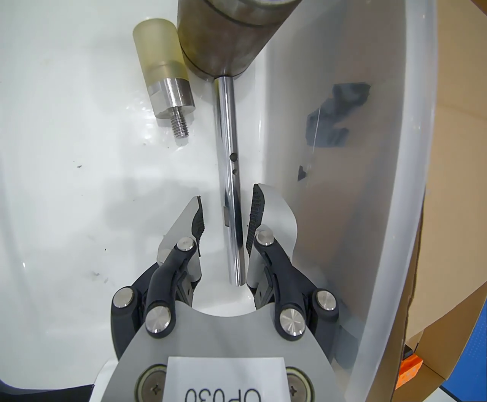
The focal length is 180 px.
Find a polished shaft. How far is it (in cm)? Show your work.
Pixel: (229, 169)
Opposite edges: (222, 76), (236, 285)
Size in pixels = √((236 - 222)² + (285 - 76)²) = 209 px
Real size ≈ 15.0 cm
Depth = focal length × real size / size in pixels = 180 × 15.0 / 209 = 12.9 cm
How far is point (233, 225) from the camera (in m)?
0.134
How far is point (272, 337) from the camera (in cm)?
5.5
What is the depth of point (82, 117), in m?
0.108
